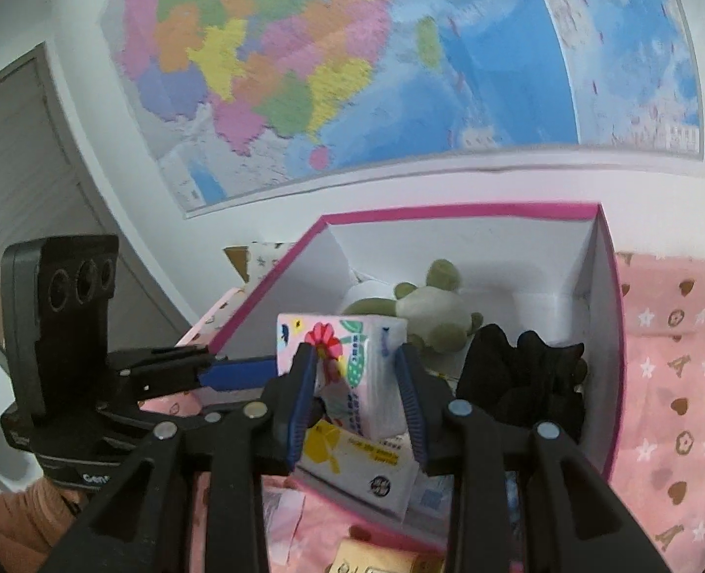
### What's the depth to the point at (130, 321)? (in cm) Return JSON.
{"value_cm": 113.7}

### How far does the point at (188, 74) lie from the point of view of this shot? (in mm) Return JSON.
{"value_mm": 329}

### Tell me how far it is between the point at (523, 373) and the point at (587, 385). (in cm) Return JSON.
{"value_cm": 6.2}

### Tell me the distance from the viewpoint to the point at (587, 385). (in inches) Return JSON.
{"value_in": 6.6}

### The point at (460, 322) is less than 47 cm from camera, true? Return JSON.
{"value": true}

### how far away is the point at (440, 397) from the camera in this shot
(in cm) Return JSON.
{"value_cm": 8.4}

